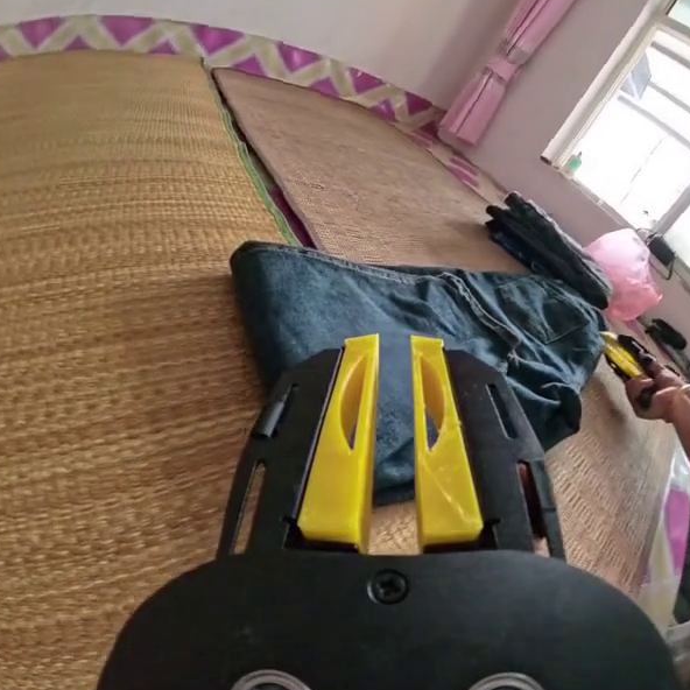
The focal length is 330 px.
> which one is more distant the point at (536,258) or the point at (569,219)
Looks like the point at (569,219).
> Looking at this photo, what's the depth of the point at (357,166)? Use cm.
Somewhere near 72.3 cm.
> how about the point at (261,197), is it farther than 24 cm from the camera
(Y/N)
Y.
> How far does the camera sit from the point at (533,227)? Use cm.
Estimated at 68.6 cm.
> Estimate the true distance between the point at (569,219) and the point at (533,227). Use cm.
Best guess: 94.6 cm.
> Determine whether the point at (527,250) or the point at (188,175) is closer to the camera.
The point at (188,175) is in front.
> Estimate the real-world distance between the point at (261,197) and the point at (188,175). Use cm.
Looks like 11.2 cm.
